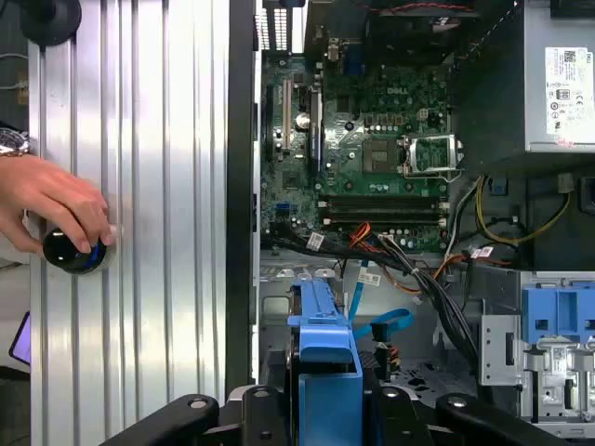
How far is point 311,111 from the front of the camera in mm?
392

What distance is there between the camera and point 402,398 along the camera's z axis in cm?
10.9

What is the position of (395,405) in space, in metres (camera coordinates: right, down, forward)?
(0.029, 0.051, 0.104)

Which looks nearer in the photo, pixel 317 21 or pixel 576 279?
pixel 576 279

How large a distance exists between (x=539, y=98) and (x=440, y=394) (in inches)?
12.03

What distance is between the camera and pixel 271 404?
0.342ft

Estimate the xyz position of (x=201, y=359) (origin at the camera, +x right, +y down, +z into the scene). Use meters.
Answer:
(-0.121, 0.170, 0.473)

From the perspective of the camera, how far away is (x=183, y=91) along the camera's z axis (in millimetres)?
474

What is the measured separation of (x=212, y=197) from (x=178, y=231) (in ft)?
0.204

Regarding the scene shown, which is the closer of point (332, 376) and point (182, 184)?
point (332, 376)

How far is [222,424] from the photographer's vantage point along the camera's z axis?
4.14 inches

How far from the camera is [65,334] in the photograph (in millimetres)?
467

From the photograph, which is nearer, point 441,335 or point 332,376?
point 332,376

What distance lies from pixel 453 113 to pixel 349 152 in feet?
0.460

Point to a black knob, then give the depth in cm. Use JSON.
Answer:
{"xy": [69, 250], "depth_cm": 41.9}

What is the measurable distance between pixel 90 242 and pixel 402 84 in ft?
1.388

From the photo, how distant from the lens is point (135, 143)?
0.474 meters

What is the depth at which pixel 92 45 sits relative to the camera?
1.555 feet
